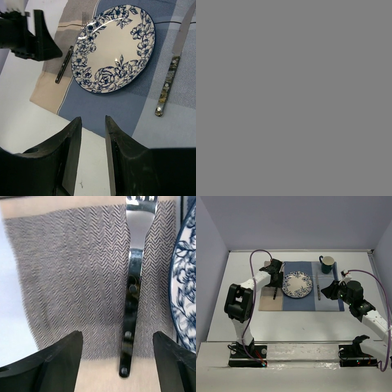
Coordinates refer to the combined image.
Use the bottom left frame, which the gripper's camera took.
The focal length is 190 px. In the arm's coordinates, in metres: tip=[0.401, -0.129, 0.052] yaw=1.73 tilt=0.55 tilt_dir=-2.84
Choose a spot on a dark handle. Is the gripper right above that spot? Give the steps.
Dark handle: at (130, 306)
Going straight down, the gripper lands at: (121, 320)
Error right in the picture ≈ 0.008 m
Error up in the picture ≈ 0.015 m
Picture right, in the arm's axes = (cos(yaw), sin(yaw)) = (cos(1.73), sin(1.73)) = (-0.159, 0.987)
Picture up, in the arm's axes = (-sin(yaw), cos(yaw)) = (-0.987, -0.159)
Move = error right × picture right + error up × picture up = 0.008 × (-0.159, 0.987) + 0.015 × (-0.987, -0.159) = (-0.016, 0.006) m
Goal = tip + move = (0.401, -0.129) + (-0.016, 0.006) = (0.385, -0.123) m
Length of the move = √((-0.016)² + 0.006²) = 0.017 m
Lined up (within 0.02 m)? 0.017 < 0.02, so yes
